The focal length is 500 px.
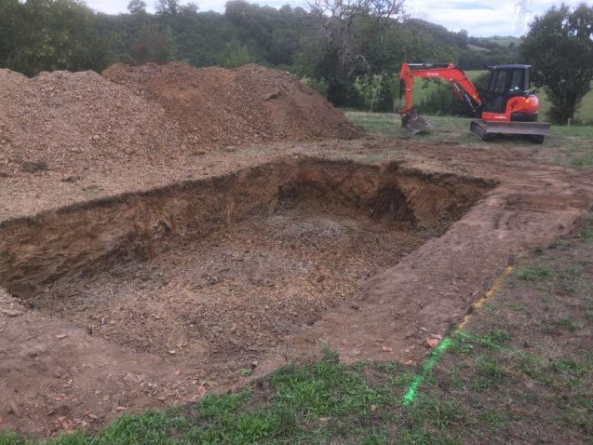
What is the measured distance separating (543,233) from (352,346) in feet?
12.8

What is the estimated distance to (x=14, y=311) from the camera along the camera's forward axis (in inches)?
197

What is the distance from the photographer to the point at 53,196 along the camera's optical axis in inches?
294

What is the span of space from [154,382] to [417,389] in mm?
2164

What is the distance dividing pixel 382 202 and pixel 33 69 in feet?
48.8

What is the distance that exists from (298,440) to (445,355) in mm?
1509

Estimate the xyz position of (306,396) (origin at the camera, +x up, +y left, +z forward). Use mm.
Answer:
(-1243, -73, 3574)

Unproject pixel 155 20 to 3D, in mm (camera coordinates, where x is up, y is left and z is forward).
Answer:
(15490, 10754, 37897)

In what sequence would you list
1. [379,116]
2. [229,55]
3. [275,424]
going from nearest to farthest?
1. [275,424]
2. [379,116]
3. [229,55]

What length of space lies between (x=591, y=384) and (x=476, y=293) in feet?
5.40

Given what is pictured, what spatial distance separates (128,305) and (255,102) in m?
7.50

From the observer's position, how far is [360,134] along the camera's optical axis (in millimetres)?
13177

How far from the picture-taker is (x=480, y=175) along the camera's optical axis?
30.7ft

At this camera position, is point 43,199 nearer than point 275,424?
No

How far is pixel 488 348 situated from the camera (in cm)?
415

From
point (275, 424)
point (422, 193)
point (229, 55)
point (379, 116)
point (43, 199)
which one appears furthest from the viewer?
point (229, 55)

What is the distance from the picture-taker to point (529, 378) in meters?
3.78

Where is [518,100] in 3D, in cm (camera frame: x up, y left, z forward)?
(306, -553, 1247)

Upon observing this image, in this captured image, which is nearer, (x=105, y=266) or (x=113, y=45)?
(x=105, y=266)

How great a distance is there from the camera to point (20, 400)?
386 cm

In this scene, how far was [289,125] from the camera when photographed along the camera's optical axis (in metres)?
12.4

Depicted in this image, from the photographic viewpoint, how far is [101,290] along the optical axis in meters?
7.07

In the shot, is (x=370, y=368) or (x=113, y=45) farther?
(x=113, y=45)
